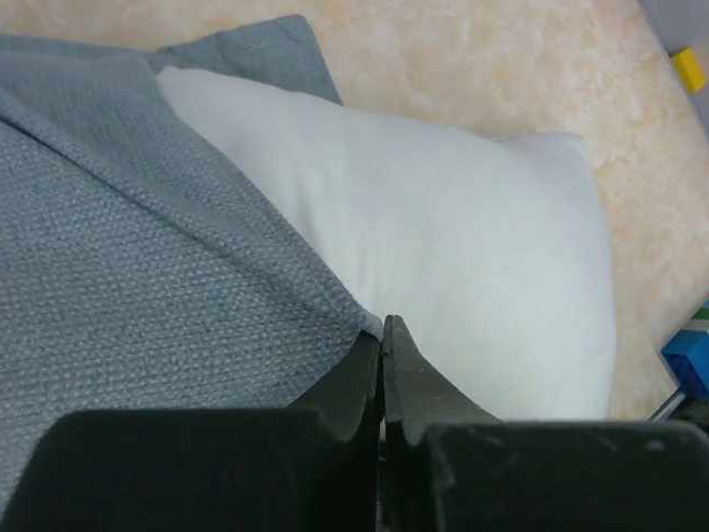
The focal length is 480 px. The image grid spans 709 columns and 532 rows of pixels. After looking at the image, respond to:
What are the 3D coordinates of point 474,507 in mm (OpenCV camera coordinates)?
(8, 15, 30)

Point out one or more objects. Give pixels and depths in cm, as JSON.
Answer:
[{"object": "yellow block", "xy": [690, 69], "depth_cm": 55.8}]

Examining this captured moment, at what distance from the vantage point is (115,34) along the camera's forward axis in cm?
37.5

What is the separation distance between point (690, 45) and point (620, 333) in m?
0.371

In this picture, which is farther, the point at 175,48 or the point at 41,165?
the point at 175,48

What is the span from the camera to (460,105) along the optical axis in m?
0.449

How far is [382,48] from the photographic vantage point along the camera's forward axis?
1.411ft

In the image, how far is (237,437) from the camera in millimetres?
34

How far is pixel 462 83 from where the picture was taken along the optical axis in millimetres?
450

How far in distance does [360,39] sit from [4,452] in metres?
0.388

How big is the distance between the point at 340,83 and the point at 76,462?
0.423m

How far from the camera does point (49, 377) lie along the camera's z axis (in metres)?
0.182

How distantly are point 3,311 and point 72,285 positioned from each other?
2.5 centimetres

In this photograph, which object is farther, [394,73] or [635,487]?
[394,73]

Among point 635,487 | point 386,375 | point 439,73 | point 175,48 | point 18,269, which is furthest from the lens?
point 439,73

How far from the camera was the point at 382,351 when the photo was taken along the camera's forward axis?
114mm

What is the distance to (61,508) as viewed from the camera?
3.1cm

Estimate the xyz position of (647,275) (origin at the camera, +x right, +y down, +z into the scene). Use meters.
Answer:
(0.321, 0.010, 0.502)
